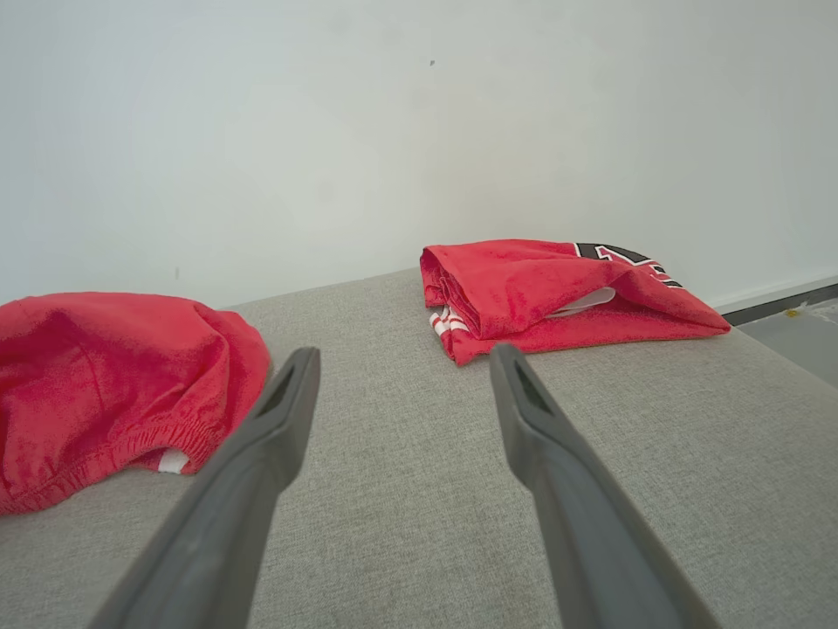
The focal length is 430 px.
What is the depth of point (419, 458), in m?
0.228
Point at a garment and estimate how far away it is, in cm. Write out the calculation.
Position in the image: (80, 385)
Edges: (8, 304), (73, 491)
Size in pixels = sqrt((73 - 8)**2 + (491 - 304)**2) = 198 px
Physical size ~ 10.3 cm
Depth = focal length * physical size / size in pixels = 430 * 10.3 / 198 = 22.4 cm
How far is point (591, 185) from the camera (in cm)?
62.4
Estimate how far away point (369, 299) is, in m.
0.400
